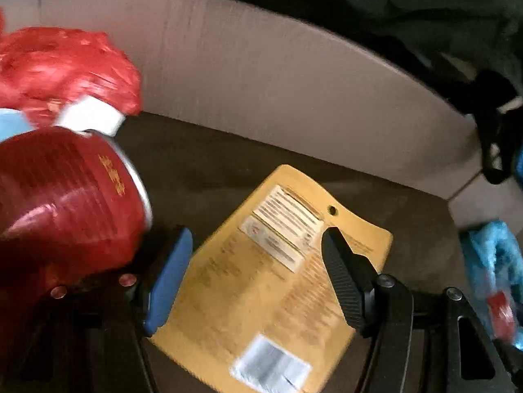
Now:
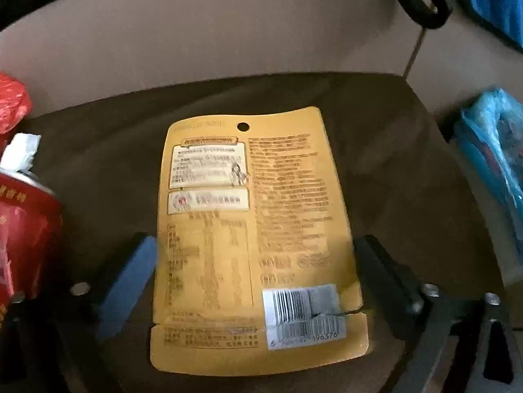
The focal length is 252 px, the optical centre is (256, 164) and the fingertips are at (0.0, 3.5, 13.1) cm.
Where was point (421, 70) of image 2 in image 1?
[459, 200]
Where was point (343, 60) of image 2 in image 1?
[414, 181]
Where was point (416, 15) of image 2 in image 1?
[485, 169]
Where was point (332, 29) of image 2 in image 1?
[422, 157]
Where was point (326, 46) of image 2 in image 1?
[410, 168]
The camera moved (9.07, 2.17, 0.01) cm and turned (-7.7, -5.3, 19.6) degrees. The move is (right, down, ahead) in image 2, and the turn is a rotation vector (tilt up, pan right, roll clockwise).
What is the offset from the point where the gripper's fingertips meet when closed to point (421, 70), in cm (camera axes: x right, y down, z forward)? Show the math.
Match in image 1: (459, 200)
Lens distortion: too large to triangulate
Estimated depth ≈ 20.0 cm
Right of the camera ≈ 16.6 cm
Down from the camera ≈ -9.3 cm
Offset = (right, down, depth) - fingertips = (16.6, -9.3, 20.0) - (0.0, 3.5, 13.1) = (16.6, -12.8, 6.9) cm
Would closing now pinch that exact spot? no
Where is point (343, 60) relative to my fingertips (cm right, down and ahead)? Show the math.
Match in image 1: (414, 181)
Lens distortion: too large to triangulate
Estimated depth ≈ 19.1 cm
Right of the camera ≈ 7.4 cm
Down from the camera ≈ -8.7 cm
Offset = (right, down, depth) - fingertips = (7.4, -8.7, 19.1) - (0.0, 3.5, 13.1) = (7.4, -12.2, 6.0) cm
Would closing now pinch that exact spot? no
